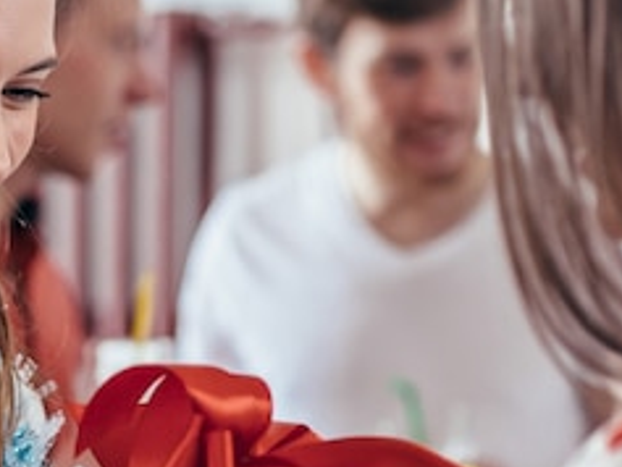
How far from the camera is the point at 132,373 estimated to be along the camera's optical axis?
44.3 inches

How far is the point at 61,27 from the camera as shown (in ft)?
4.95

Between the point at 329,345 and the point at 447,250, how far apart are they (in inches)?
8.0

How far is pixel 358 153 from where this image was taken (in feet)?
9.58

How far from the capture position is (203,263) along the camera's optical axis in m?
2.99

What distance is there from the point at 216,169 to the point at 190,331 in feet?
3.83

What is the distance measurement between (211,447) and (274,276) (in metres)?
1.84

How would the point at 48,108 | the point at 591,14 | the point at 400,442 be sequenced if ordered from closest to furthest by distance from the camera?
the point at 591,14 < the point at 400,442 < the point at 48,108

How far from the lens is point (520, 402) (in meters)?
2.73

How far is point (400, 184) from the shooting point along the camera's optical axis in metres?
2.86

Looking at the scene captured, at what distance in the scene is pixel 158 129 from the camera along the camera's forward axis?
408 centimetres

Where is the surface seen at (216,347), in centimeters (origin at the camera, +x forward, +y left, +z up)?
(294, 14, -16)

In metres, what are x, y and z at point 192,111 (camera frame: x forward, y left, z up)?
(4.13, 0.24, 0.25)

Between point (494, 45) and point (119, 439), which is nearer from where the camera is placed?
point (494, 45)

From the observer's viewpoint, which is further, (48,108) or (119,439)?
(48,108)

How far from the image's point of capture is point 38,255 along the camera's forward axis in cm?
227

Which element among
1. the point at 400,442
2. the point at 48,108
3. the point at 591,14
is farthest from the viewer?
the point at 48,108

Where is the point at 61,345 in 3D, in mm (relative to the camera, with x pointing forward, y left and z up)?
(2121, 259, -116)

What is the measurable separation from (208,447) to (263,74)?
3104mm

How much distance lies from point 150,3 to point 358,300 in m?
1.76

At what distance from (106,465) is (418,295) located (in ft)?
5.42

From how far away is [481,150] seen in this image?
3.05 metres

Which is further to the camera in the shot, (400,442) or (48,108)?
(48,108)
